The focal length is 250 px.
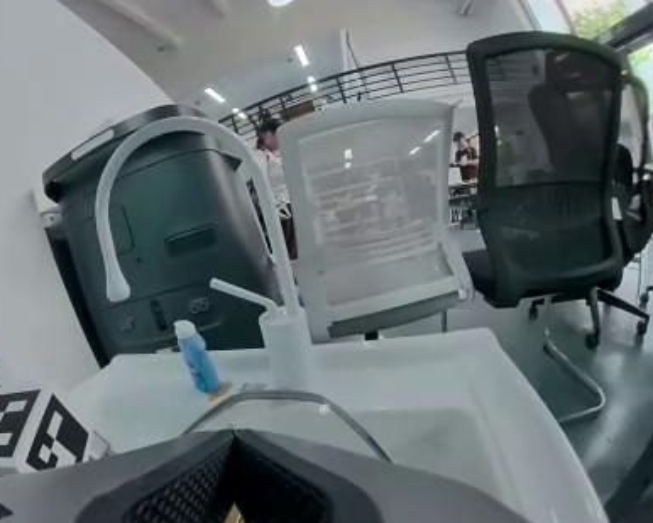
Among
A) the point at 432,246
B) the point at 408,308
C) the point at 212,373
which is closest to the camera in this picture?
the point at 212,373

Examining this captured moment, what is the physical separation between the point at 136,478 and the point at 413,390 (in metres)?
0.30

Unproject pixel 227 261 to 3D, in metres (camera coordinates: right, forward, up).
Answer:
(-0.232, 0.579, 0.004)

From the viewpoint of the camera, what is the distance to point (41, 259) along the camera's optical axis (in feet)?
1.26

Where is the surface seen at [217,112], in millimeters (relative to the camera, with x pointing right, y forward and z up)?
(-2187, 5123, 3463)

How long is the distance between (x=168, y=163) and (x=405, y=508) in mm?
663

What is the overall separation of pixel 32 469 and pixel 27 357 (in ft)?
1.90

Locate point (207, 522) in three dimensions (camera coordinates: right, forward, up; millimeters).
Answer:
(-35, 57, -95)

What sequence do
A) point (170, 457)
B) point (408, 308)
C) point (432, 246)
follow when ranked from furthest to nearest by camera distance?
point (432, 246), point (408, 308), point (170, 457)

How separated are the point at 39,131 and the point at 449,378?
2113 mm

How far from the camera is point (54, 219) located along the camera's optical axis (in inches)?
24.07

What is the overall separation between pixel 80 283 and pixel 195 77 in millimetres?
5847

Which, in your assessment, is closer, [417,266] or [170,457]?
[170,457]

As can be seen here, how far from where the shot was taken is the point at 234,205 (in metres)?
0.61

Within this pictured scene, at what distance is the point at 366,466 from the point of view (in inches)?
2.71

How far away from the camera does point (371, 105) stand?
542mm

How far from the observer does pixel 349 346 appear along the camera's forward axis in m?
0.36

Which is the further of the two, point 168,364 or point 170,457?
point 168,364

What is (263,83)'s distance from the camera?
508.2cm

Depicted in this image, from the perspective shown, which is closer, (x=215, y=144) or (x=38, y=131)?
(x=215, y=144)

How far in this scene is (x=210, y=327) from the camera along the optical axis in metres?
0.57

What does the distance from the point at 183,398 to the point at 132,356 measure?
225 mm

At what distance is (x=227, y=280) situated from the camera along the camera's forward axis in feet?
1.91
